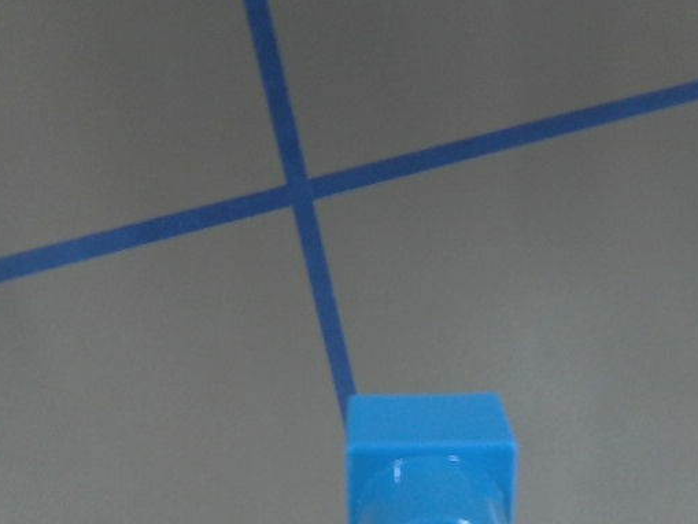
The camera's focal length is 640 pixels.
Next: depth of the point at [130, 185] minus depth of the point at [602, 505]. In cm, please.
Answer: -9.5
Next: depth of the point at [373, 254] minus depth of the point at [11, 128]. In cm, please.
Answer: 4.4
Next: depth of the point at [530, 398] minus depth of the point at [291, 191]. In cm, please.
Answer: 5.1
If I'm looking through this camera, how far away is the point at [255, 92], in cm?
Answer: 28.1
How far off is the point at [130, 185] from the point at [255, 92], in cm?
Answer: 6.7
